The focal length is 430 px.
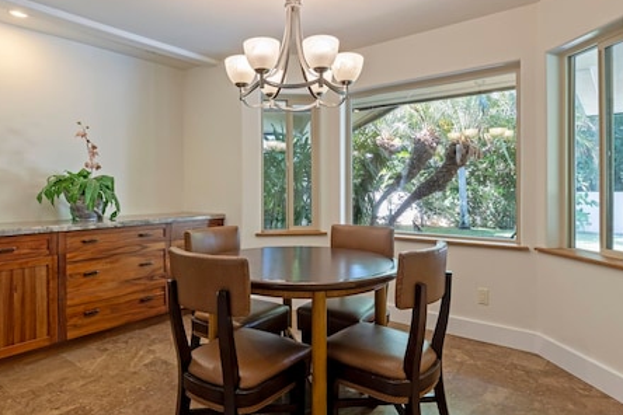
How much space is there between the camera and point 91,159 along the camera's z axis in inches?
133

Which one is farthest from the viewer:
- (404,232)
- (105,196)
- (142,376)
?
(404,232)

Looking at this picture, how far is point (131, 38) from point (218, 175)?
1.45 metres

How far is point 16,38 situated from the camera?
3094mm

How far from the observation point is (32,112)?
324 cm

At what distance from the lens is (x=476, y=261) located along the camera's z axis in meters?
3.42

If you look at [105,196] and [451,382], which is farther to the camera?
[105,196]

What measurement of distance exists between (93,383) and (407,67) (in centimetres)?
323

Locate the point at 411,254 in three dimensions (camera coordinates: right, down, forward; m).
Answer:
(0.38, 0.18, 1.71)

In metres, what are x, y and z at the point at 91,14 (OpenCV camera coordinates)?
(-1.59, -1.40, 2.97)

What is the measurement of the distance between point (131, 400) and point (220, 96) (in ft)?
9.11

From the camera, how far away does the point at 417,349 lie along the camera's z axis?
5.69 ft

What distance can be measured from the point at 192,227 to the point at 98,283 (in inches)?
37.1

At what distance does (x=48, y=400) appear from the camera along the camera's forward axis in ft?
7.61

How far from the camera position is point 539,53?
3.04 meters

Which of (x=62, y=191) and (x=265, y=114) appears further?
(x=265, y=114)

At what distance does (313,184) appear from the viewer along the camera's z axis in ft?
13.5

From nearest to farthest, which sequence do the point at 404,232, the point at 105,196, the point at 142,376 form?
1. the point at 142,376
2. the point at 105,196
3. the point at 404,232

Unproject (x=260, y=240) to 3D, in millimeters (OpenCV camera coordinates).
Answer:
(-491, 304, 4048)

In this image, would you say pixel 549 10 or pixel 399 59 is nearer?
pixel 549 10

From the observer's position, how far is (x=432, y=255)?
180 cm

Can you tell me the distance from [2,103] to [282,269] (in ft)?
8.62

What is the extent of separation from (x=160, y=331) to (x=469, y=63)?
10.5ft
